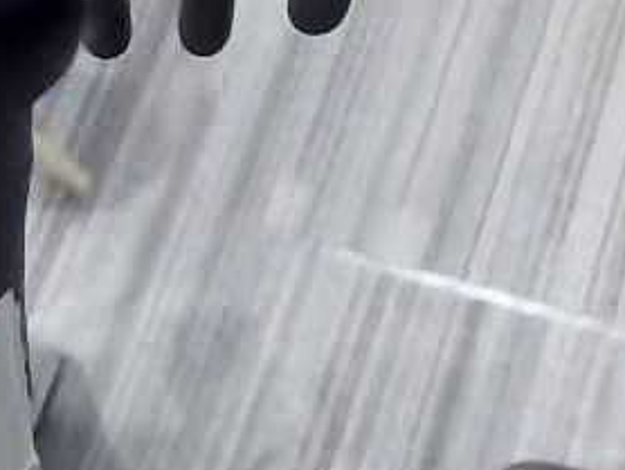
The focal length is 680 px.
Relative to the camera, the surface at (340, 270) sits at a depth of 613 millimeters.
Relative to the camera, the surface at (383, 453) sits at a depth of 568 millimeters.
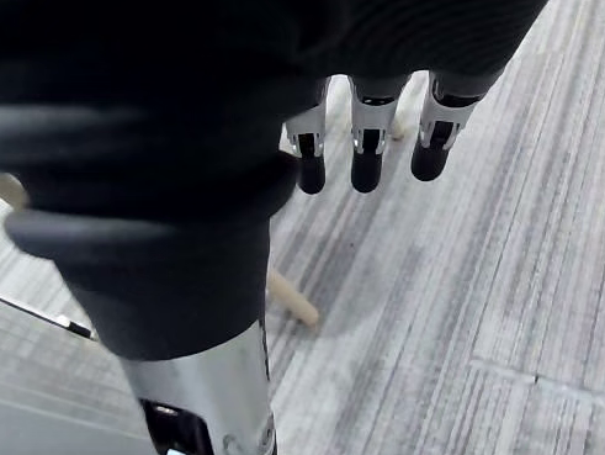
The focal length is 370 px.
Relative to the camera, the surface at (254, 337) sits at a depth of 57 millimeters.
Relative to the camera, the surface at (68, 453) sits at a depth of 219 millimeters.
